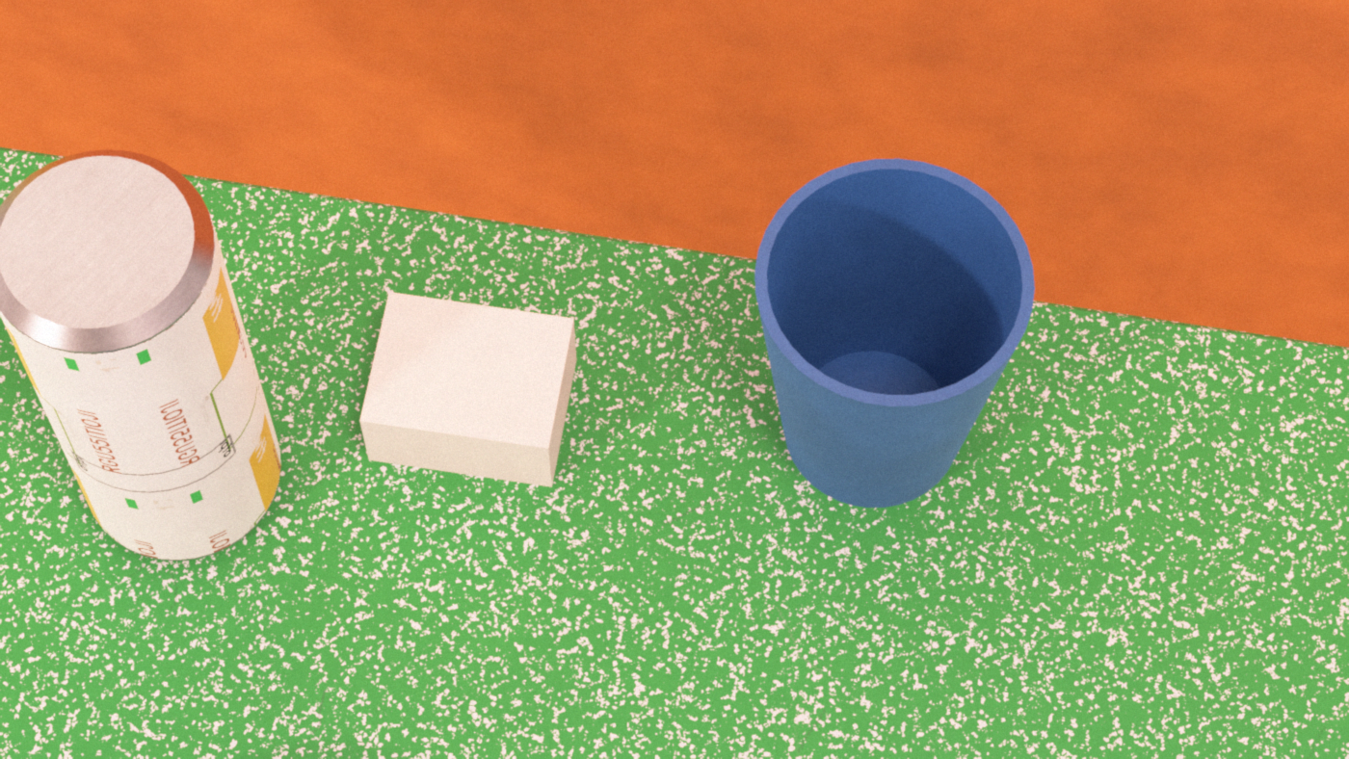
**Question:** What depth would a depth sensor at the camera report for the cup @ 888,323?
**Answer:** 777 mm

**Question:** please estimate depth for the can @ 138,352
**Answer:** 653 mm

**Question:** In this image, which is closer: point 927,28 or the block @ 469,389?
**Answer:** the block @ 469,389

